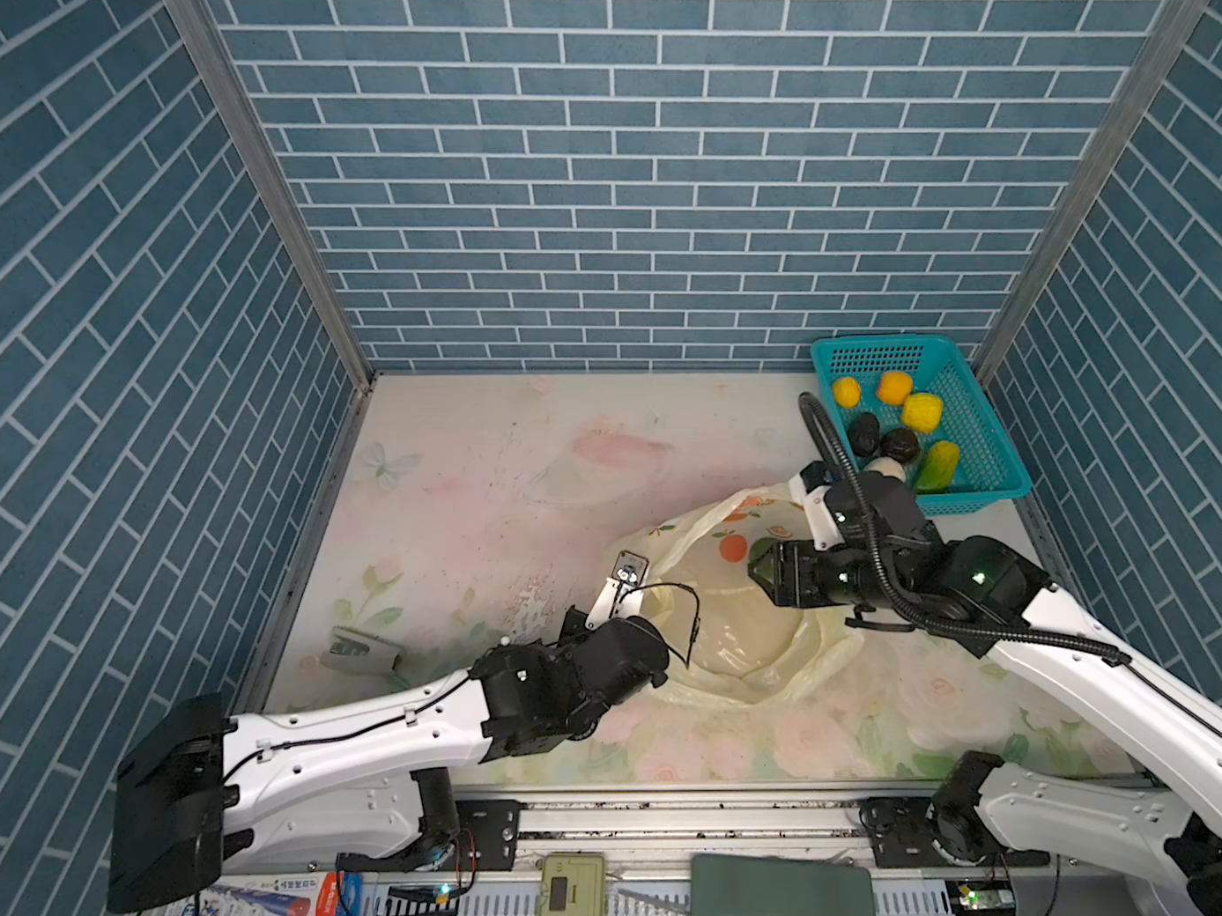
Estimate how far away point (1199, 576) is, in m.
0.784
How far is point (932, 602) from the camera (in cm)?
50.6
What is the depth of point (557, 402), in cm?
120.3
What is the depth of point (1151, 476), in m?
0.851
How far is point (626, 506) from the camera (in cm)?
105.8
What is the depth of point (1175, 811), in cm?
49.6
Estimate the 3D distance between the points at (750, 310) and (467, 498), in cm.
59.1
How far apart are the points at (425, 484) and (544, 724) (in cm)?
63.7
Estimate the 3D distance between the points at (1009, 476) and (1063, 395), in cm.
17.5
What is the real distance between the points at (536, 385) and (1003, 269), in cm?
84.6
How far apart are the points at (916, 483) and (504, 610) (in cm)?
67.5
